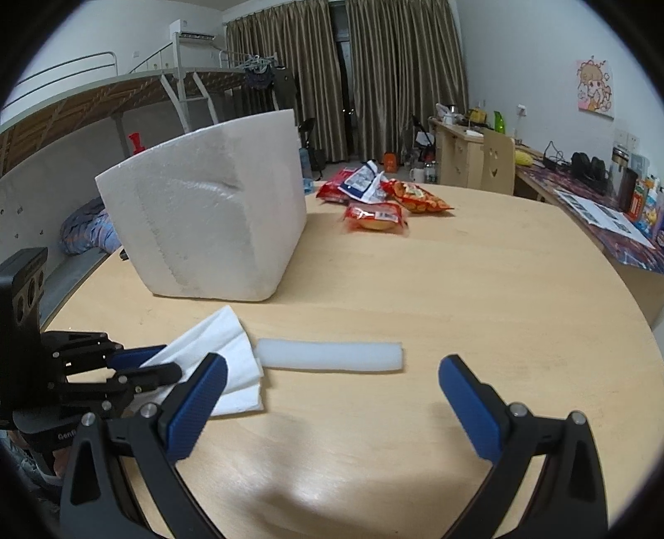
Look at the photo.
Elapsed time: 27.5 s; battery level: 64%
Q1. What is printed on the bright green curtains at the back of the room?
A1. The curtains aren't bright green; they are a brownish-grey colour.

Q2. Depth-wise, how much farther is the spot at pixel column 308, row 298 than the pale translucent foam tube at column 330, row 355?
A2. 2.4 inches

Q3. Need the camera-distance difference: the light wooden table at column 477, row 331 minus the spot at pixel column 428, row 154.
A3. -89.6 inches

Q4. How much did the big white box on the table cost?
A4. I can't tell from the photo.

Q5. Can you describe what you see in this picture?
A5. A robot gripper with blue pads reaches over a light wooden table holding a white foam box, a white cloth or tissue, a pale tube and some snack packets, in a room with a bunk bed, desks and curtains.

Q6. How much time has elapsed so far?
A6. The elapsed time is 27.5 s.

